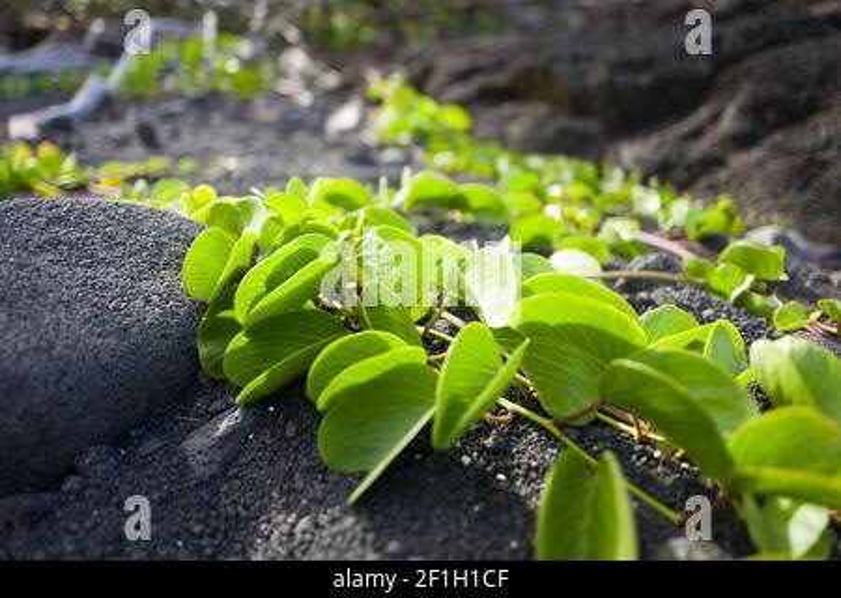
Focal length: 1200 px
Operator: how long is the thing, the small stone near (688, 550)
Robot: About 0.03 meters
Operator: Tell me how far it is between the green leaf near (683, 402) and the plant stem near (589, 458).
Robot: About 0.05 meters
Operator: Depth check: which is nearer the camera, the creeping vine plant near (516, 335) or the green leaf near (683, 402)?
Robot: The green leaf
